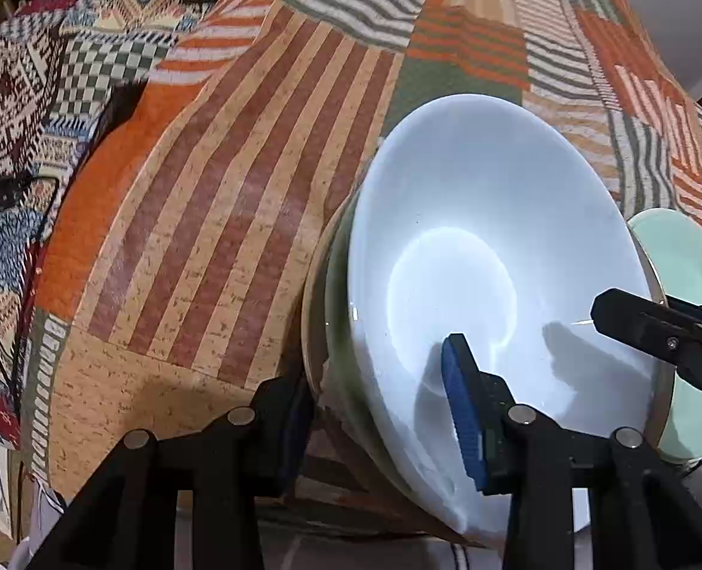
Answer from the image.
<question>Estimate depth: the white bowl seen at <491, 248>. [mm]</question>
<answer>146 millimetres.</answer>
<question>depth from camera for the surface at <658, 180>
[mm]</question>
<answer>225 millimetres.</answer>
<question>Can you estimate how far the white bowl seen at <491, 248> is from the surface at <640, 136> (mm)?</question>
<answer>245 millimetres.</answer>
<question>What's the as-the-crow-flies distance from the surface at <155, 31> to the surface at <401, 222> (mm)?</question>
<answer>383 millimetres.</answer>
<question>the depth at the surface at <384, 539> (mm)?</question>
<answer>143 millimetres.</answer>
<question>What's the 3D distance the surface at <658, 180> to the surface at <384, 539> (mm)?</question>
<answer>335 millimetres.</answer>
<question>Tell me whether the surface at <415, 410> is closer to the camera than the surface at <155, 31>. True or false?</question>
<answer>True.</answer>
